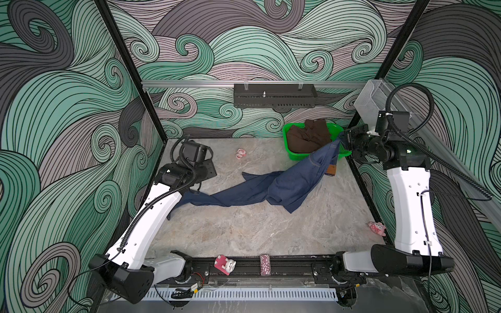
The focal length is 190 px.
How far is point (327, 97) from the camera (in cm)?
106.3
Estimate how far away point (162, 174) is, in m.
0.481
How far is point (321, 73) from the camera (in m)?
0.963
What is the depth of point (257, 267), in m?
0.769
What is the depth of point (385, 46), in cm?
85.8
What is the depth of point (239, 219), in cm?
90.0
